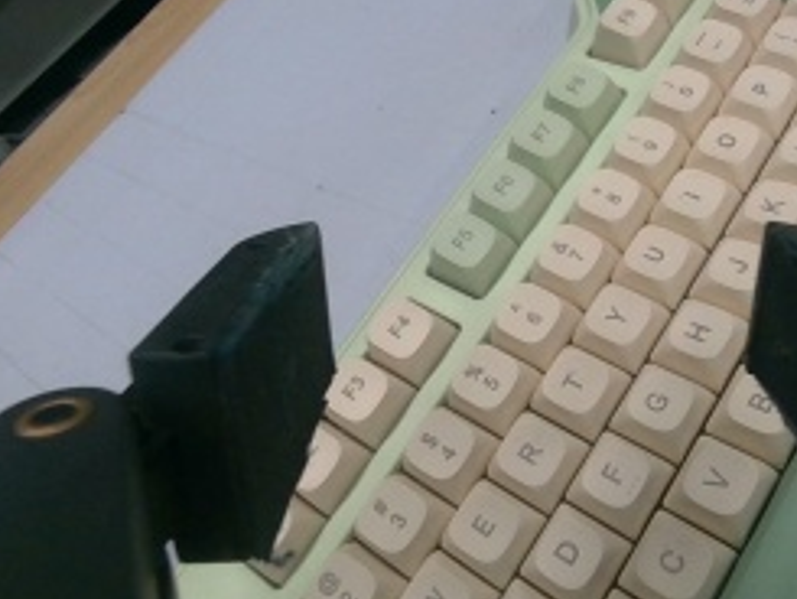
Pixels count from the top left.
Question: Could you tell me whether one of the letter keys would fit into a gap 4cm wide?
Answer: Yes.

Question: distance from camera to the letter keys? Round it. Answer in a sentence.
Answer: From the lens, the letter keys are about 16cm away.

